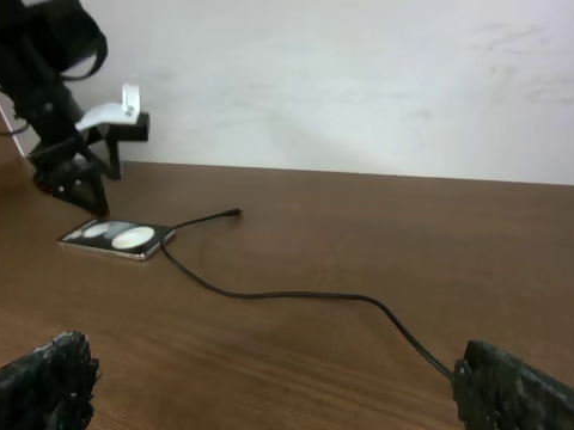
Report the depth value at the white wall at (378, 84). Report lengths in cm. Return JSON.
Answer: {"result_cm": 57.4}
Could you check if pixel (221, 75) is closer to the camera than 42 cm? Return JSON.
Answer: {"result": false}
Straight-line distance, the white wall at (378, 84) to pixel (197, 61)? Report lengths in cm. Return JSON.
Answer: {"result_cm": 31.6}
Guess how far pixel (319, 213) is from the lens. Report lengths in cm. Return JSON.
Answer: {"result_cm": 54.2}
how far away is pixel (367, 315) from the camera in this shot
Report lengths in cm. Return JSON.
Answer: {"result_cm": 35.5}
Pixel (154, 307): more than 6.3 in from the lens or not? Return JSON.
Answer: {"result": true}
